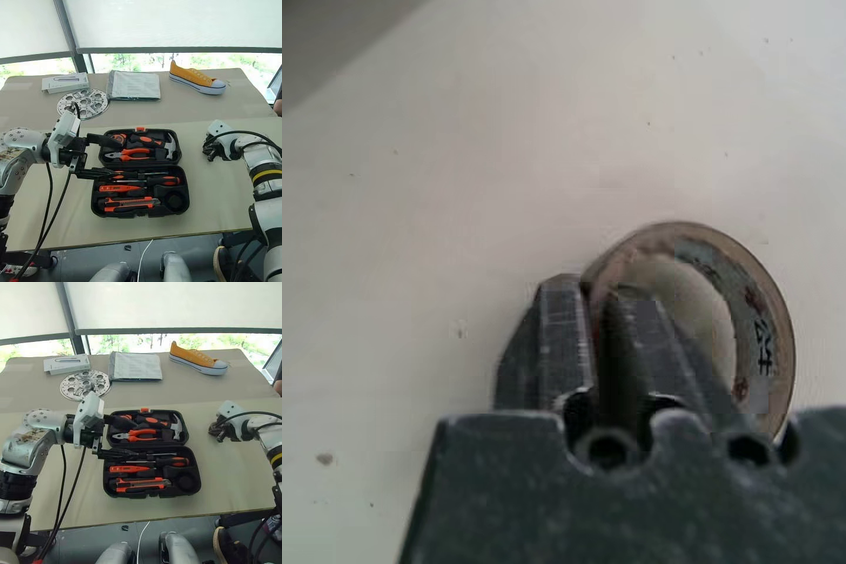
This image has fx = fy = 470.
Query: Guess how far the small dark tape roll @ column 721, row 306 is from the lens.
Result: Roughly 12.7 centimetres
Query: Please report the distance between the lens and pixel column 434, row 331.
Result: Roughly 10.0 centimetres
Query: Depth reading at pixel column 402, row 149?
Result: Roughly 10.3 centimetres
